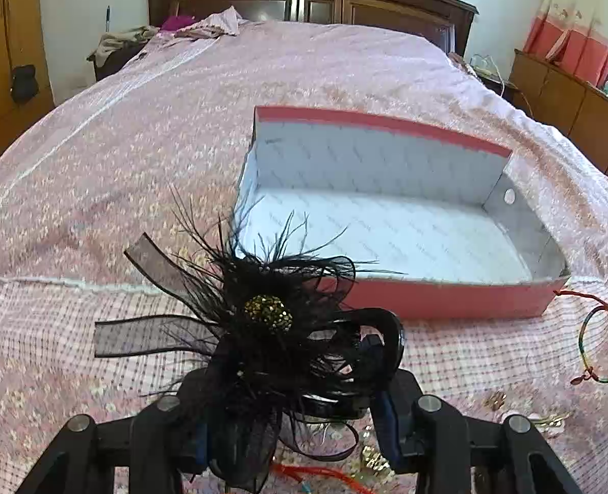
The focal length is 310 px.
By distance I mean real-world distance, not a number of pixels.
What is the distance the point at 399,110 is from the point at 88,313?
1.869 ft

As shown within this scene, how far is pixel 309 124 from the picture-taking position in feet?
0.88

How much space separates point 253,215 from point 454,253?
0.617 feet

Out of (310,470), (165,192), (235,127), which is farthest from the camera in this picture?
(235,127)

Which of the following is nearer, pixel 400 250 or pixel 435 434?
pixel 435 434

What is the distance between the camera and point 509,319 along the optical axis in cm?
21.8

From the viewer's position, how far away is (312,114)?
0.26 metres

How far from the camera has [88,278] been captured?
21.2 cm

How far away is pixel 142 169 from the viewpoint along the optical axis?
32.0 centimetres

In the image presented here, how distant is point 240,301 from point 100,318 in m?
0.15

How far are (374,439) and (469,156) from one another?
28.0 cm

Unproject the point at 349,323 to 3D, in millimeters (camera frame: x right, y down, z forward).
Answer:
(15, 25, 102)

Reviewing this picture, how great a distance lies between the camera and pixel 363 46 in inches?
45.29

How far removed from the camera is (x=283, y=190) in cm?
31.2

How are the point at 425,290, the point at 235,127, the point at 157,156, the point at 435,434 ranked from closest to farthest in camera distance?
the point at 435,434, the point at 425,290, the point at 157,156, the point at 235,127

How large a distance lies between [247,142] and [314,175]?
121mm

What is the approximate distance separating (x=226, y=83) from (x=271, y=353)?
0.67 metres

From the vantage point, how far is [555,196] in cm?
37.7

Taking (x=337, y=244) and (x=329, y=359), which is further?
(x=337, y=244)

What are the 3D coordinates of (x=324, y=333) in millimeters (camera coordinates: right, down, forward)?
(7, 28, 100)

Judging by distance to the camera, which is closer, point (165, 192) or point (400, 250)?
point (400, 250)

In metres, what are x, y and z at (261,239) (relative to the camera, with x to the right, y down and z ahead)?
(-0.035, -0.006, 0.255)

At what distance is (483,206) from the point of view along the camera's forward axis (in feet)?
1.08
